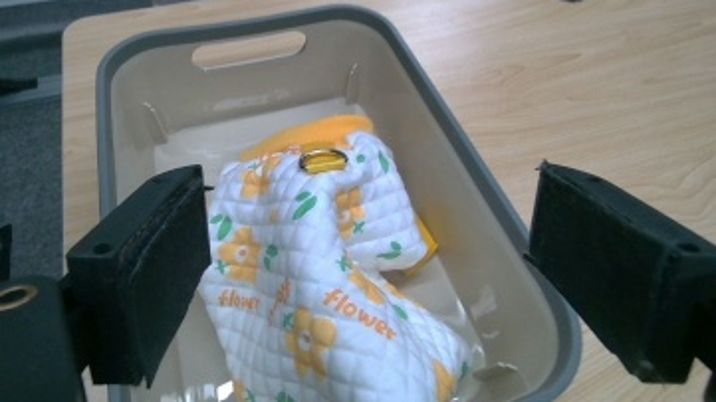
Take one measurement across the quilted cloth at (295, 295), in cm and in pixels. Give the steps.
Actual size ≈ 12.3 cm
Edge pixels: (215, 323), (424, 253)
Apparent size = √((424 - 215)² + (323 - 253)²) = 220 px
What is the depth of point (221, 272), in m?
0.234
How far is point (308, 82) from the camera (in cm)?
35.0
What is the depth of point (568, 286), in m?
0.087
